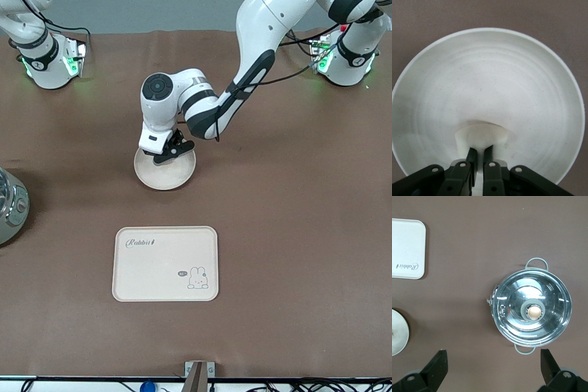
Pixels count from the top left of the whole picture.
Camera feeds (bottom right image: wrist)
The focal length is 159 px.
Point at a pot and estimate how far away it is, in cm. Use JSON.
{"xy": [531, 310], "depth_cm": 42.7}
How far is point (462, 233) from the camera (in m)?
0.59
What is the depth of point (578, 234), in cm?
58.6
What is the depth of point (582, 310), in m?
0.61
